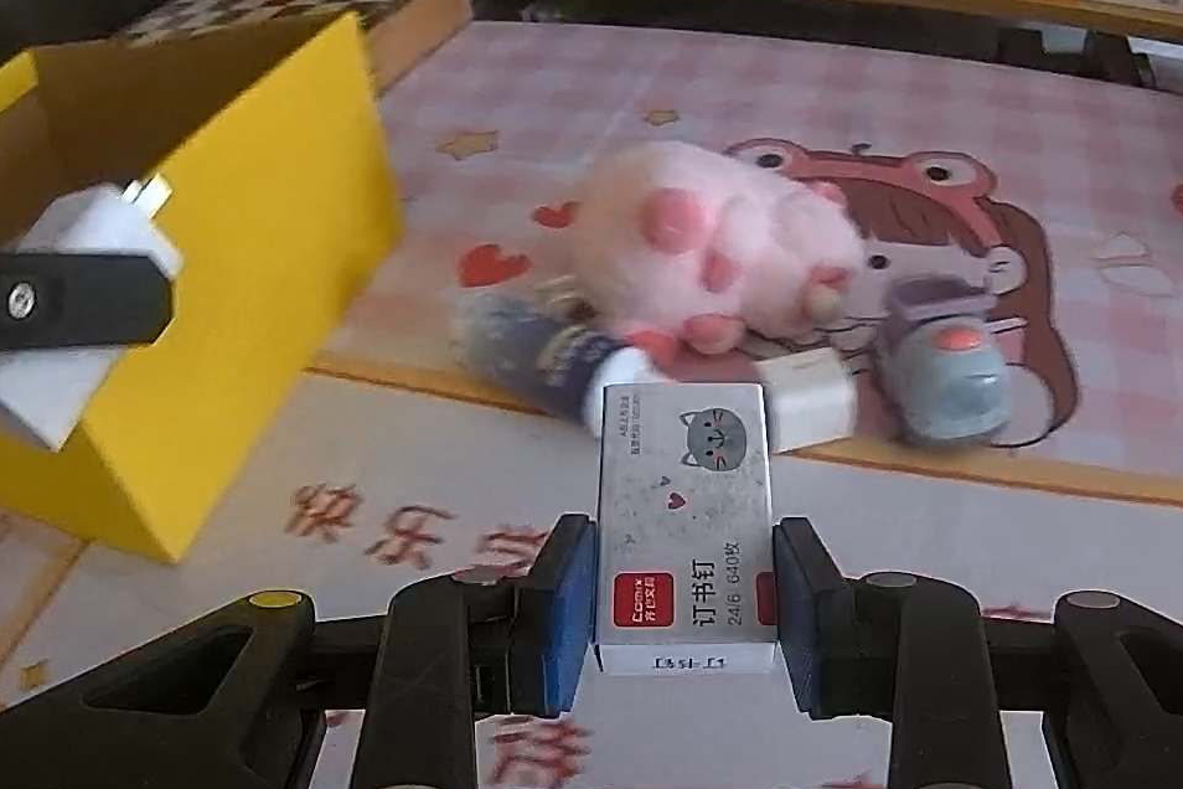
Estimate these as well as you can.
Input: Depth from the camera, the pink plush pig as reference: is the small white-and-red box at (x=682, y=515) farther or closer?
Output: closer
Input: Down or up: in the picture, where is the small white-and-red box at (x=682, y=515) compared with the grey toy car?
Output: down
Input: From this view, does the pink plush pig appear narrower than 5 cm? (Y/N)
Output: N
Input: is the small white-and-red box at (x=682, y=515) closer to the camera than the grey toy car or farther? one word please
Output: closer
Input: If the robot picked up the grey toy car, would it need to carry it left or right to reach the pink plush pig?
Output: left
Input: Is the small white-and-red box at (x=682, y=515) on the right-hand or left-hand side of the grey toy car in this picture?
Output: left
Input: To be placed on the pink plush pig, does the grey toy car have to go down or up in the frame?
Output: up
